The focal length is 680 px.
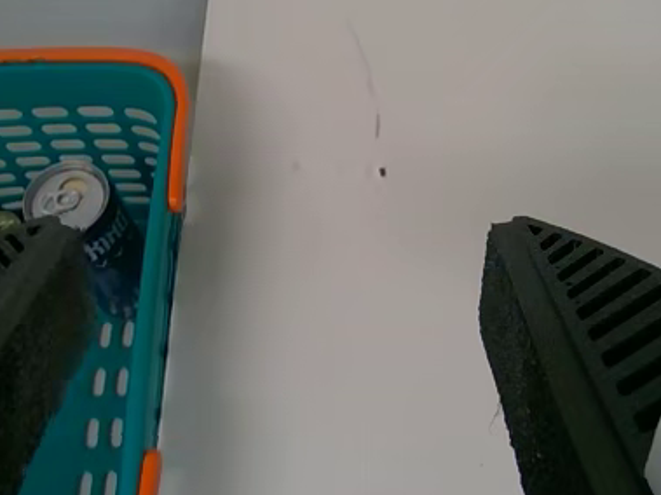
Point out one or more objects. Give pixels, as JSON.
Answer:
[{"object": "basket", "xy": [168, 272]}]

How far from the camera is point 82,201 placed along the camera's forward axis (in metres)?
0.425

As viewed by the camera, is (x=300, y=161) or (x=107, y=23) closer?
(x=300, y=161)

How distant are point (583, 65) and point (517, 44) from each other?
4.9cm

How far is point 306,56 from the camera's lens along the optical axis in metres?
0.482

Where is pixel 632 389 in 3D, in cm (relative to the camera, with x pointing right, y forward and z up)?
(3.6, 8.4, -1.7)

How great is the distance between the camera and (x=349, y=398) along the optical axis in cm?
38.8

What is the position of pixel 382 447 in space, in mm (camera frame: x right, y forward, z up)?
(28, 377, -106)

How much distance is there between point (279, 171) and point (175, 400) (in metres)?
0.155

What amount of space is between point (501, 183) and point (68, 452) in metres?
0.367

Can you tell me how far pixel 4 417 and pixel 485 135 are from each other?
0.402 metres

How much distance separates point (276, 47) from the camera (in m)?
0.486

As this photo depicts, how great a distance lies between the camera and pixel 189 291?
415 millimetres

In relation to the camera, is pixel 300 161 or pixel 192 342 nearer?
pixel 192 342

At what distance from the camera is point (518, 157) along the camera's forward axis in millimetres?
444

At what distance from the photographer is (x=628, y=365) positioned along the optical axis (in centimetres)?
8.4

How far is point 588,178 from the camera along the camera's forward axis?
43.6 cm

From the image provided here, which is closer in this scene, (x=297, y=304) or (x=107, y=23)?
(x=297, y=304)
